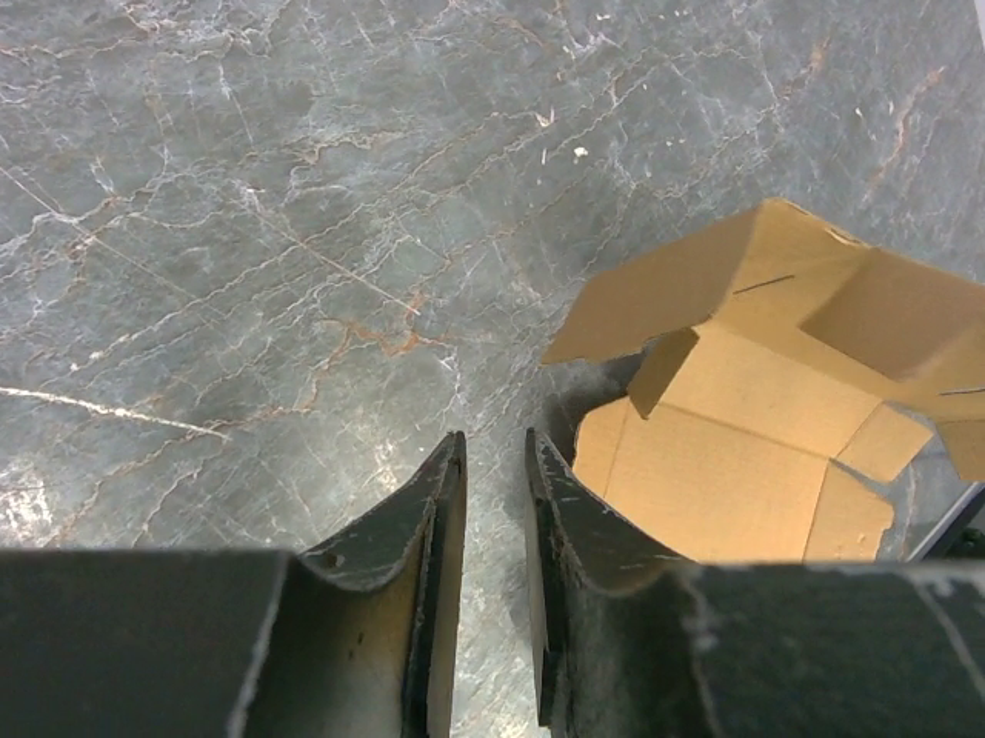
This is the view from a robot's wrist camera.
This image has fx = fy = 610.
the plain brown cardboard paper box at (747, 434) axial distance ahead of gripper (inches): 4.5
lateral move to align with the plain brown cardboard paper box (inches; use signs: + is right): 5.7
